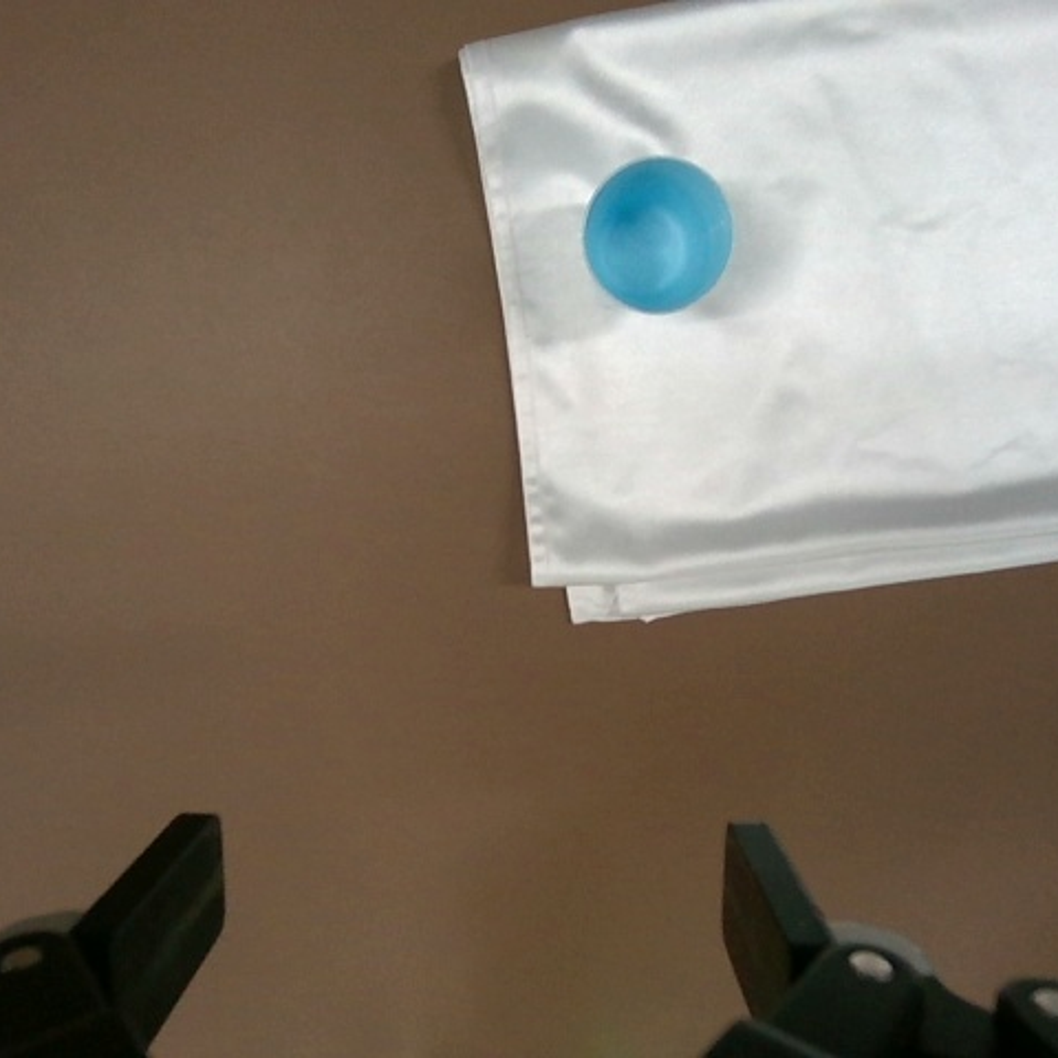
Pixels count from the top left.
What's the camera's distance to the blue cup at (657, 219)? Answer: Close to 44.1cm.
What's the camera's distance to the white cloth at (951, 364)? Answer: Close to 51.4cm.
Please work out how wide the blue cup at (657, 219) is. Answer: Looks like 7.5cm.
